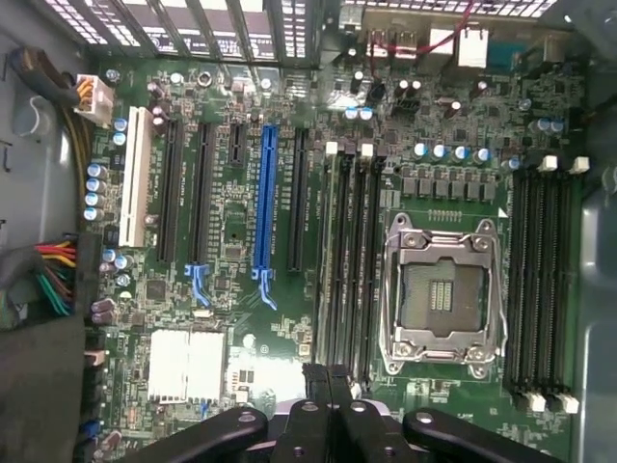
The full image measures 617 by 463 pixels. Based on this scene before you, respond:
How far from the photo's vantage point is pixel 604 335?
0.740 ft

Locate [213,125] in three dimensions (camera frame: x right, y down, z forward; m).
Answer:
(-0.061, -0.071, 0.244)

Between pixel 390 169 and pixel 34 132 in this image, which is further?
pixel 390 169

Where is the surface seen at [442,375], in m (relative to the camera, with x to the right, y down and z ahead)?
(0.087, 0.089, 0.242)

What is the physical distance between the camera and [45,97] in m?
0.191

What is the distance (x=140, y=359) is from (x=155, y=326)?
0.076ft

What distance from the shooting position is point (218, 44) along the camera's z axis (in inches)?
8.93

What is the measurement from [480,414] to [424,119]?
0.195 metres

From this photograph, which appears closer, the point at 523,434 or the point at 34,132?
the point at 34,132

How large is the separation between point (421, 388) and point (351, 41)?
0.735 ft

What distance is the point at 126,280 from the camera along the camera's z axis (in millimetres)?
240

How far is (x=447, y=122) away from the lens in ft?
0.813

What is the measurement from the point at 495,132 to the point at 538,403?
171 millimetres

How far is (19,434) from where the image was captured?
0.171 metres

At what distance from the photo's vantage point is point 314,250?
9.57 inches

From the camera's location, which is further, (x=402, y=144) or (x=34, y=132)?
(x=402, y=144)

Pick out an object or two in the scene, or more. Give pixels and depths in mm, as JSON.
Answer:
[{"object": "motherboard", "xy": [242, 242], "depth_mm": 243}, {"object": "CPU socket", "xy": [442, 294], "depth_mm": 241}]

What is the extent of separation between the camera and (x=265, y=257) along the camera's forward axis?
235 mm
